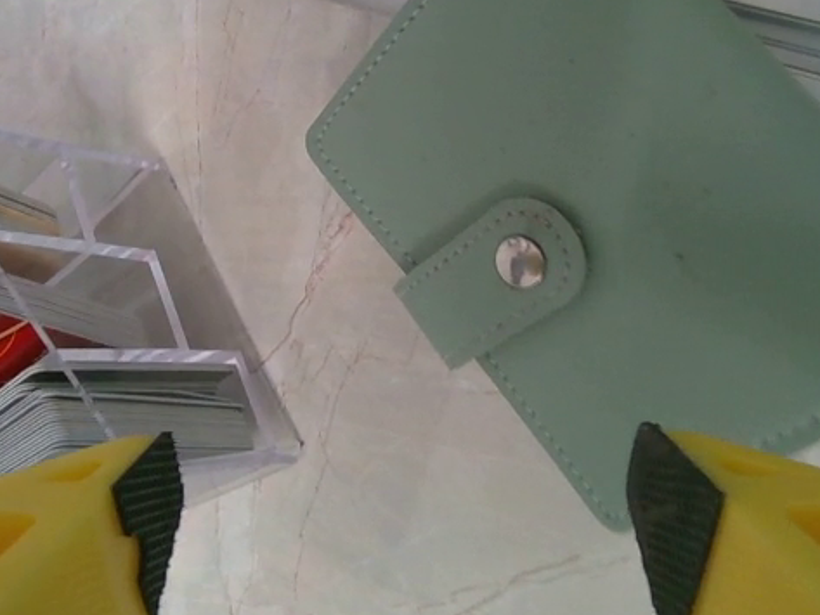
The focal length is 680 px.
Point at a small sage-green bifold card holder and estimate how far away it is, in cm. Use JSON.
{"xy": [628, 219], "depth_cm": 11.9}
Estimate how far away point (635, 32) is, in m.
0.12
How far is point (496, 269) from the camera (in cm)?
12.8
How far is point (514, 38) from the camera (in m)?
0.12
